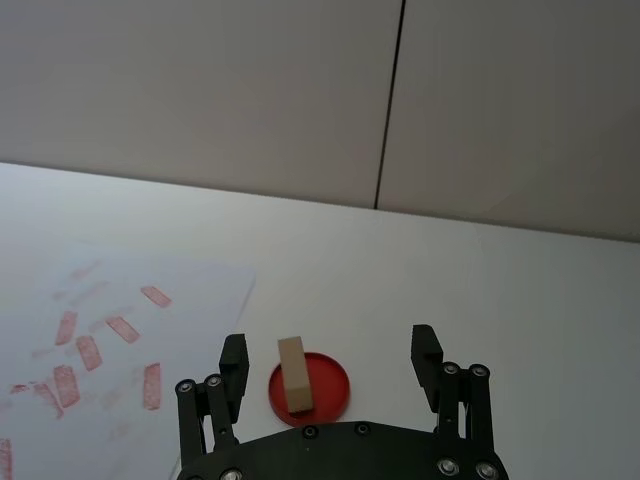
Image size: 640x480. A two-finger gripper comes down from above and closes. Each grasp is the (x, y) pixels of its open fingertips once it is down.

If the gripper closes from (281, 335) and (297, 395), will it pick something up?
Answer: No

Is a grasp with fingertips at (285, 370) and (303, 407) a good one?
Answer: No

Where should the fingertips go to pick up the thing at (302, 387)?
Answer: [[266, 392], [318, 384]]

